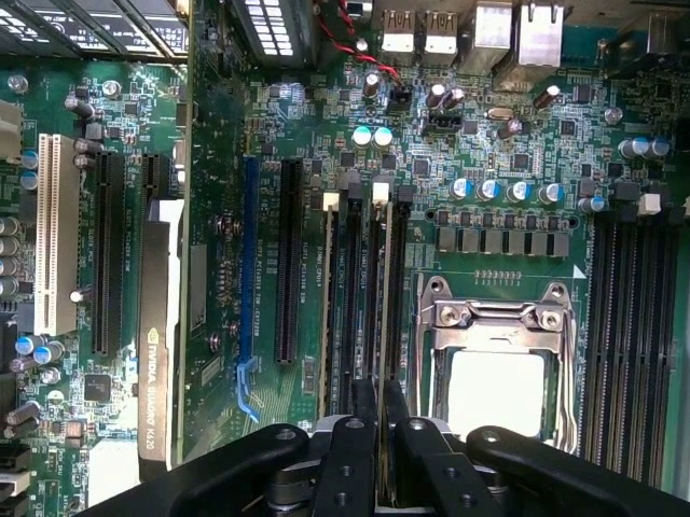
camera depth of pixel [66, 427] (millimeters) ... 195
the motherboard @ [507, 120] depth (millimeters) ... 193
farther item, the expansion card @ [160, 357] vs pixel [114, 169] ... pixel [114, 169]
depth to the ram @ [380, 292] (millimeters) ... 190
